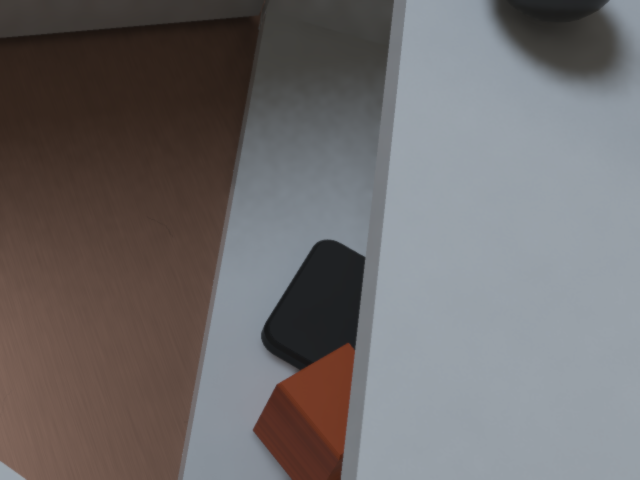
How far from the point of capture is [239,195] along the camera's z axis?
2.529 feet

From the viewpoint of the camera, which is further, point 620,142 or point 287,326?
point 287,326

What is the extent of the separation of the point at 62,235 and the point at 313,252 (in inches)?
4.39

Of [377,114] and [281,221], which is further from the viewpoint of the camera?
[377,114]

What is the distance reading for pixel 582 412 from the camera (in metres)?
0.41

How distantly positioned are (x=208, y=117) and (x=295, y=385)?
18.9 centimetres

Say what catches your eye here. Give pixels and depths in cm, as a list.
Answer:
- block (310, 418): 66.3 cm

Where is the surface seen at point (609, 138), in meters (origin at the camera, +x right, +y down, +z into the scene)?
(0.080, -0.028, 0.468)

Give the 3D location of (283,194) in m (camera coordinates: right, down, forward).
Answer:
(-0.017, -0.021, 0.779)

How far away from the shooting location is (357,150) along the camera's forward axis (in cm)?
80.9

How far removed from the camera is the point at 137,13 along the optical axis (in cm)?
82.1

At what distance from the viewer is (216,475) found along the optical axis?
2.237ft

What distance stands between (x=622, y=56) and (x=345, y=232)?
301mm

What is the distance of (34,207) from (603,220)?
36.3cm

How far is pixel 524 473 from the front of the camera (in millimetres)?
393

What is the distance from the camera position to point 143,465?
691 millimetres

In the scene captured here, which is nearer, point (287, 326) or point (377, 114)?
point (287, 326)

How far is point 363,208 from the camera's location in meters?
0.79
